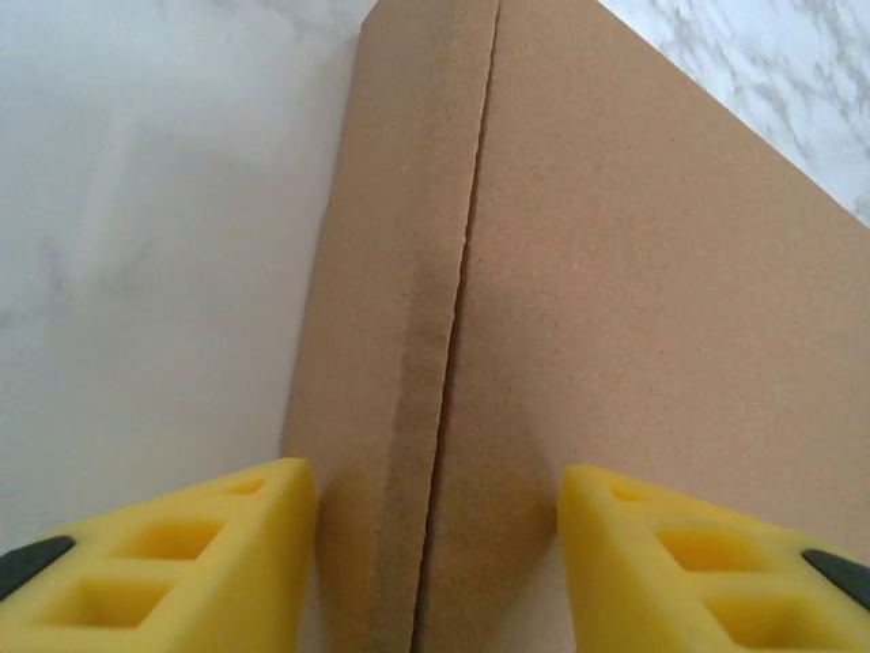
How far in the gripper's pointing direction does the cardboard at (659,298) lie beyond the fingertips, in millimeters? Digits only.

42

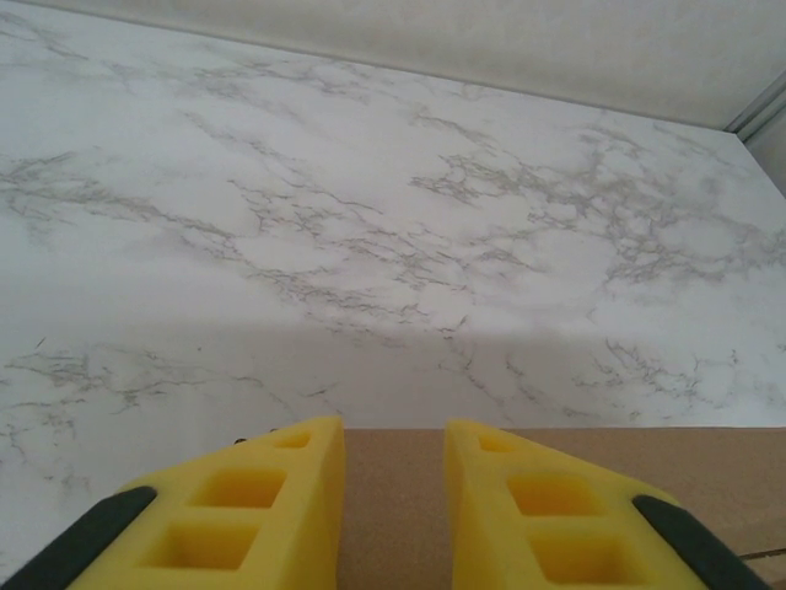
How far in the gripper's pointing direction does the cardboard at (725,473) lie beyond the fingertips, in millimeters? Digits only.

38

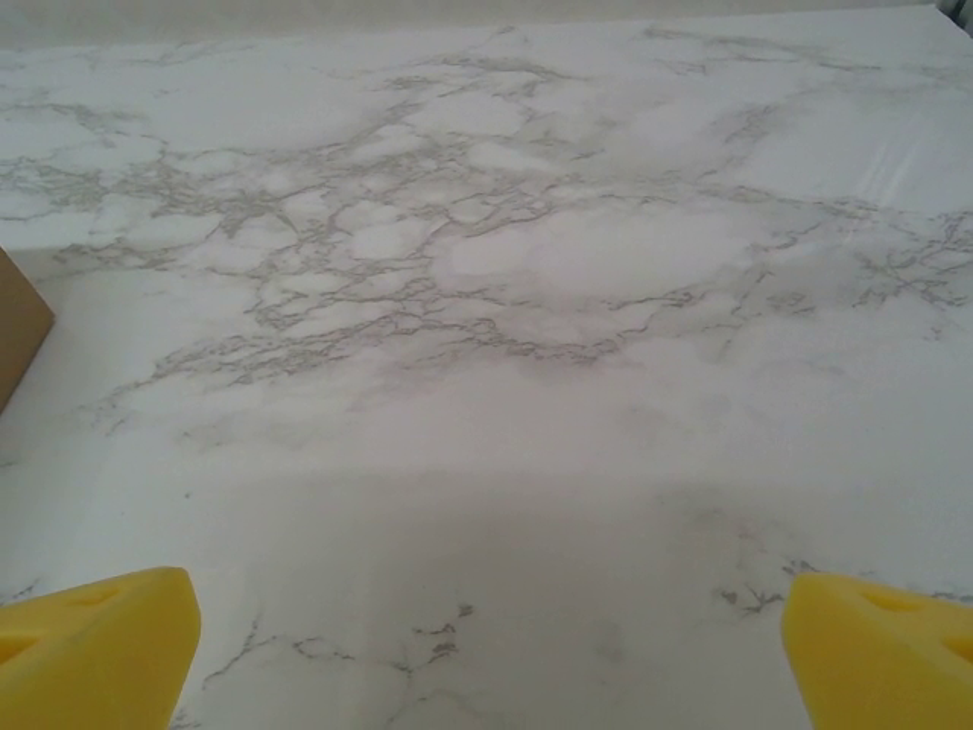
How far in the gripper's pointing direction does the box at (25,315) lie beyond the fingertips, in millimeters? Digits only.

127

